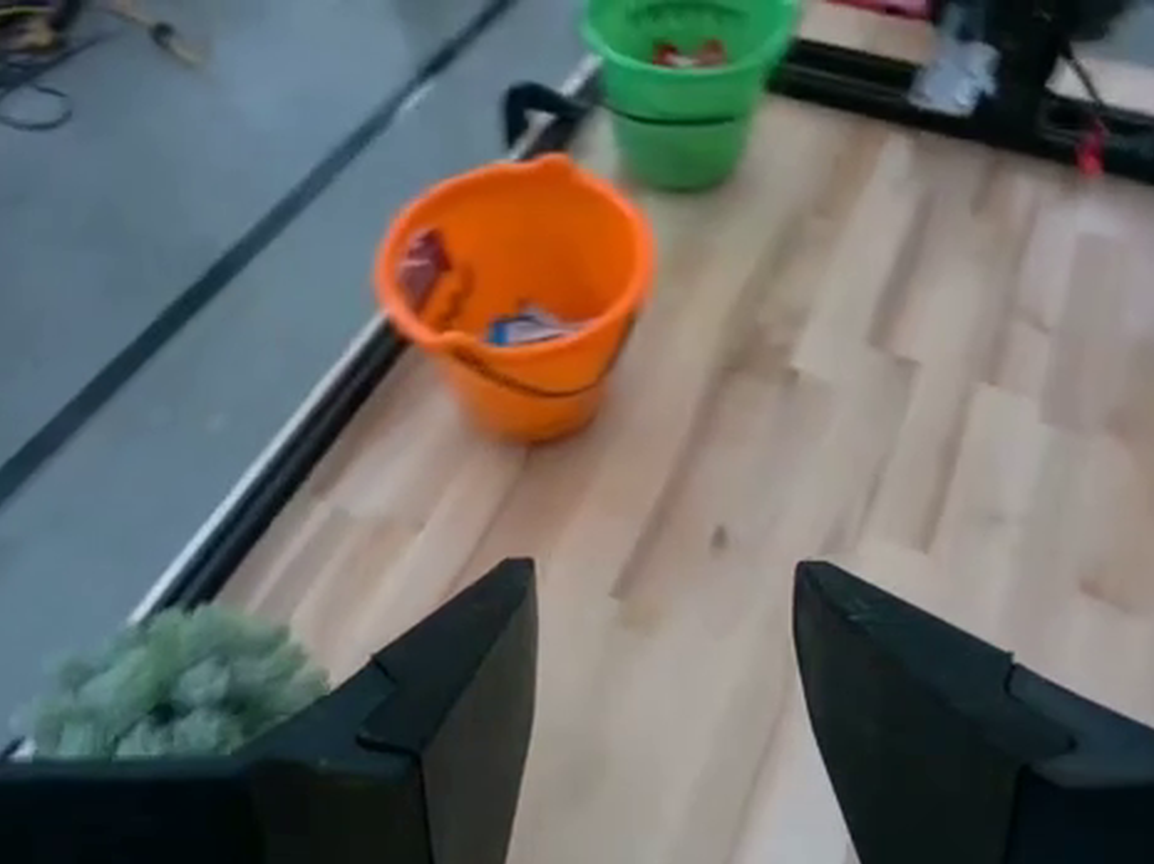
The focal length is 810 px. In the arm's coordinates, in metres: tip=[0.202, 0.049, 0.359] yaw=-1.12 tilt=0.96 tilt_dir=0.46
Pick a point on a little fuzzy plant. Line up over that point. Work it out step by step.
Little fuzzy plant: pixel (199, 674)
Spot straight below the gripper: below the image
Gap right in the image ≈ -0.193 m
Gap up in the image ≈ 0.077 m
Image right, in the arm's axes = (cos(yaw), sin(yaw)) = (cos(-1.12), sin(-1.12)) = (0.436, -0.900)
Image up, in the arm's axes = (-sin(yaw), cos(yaw)) = (0.900, 0.436)
Move = gap right × image right + gap up × image up = -0.193 × (0.436, -0.900) + 0.077 × (0.900, 0.436) = (-0.015, 0.207) m
Target = tip + move = (0.202, 0.049) + (-0.015, 0.207) = (0.187, 0.256) m
Distance to move = √((-0.015)² + 0.207²) = 0.208 m
Already lined up (within 0.02 m)? 0.208 ≥ 0.02, so no
